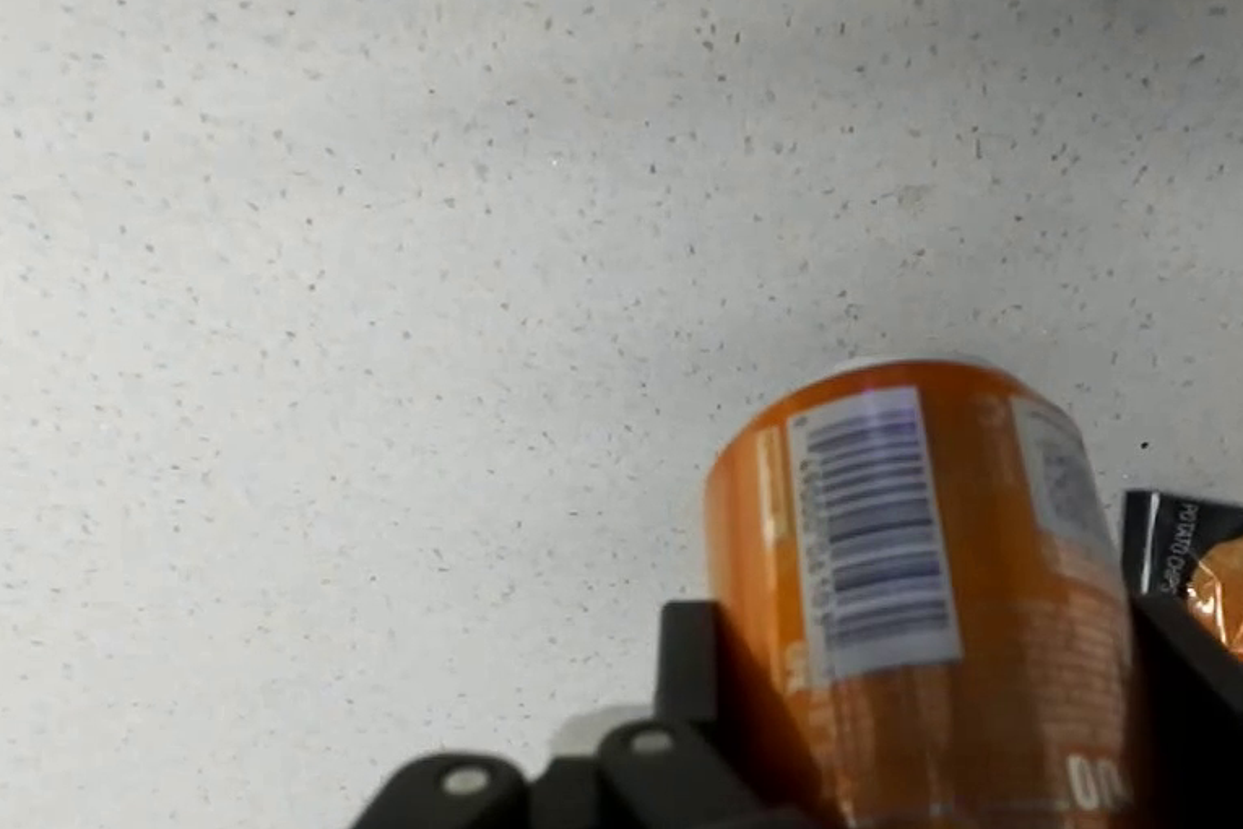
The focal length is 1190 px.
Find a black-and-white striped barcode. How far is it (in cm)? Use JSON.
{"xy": [876, 582], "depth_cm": 14.0}
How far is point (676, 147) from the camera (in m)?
0.36
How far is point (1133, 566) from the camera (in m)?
0.45
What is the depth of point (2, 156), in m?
0.36
